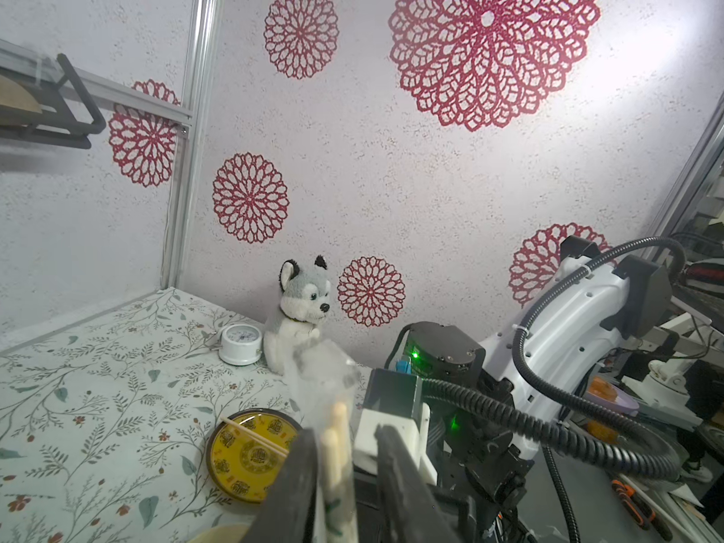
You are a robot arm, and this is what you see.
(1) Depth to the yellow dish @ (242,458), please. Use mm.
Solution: The yellow dish @ (242,458) sits about 445 millimeters away.
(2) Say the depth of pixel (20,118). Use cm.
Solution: Close to 34.5 centimeters.
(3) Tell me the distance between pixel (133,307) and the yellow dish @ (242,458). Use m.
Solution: 0.463 meters or so.
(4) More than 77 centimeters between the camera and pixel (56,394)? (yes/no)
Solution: No.
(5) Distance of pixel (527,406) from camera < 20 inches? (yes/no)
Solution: Yes.
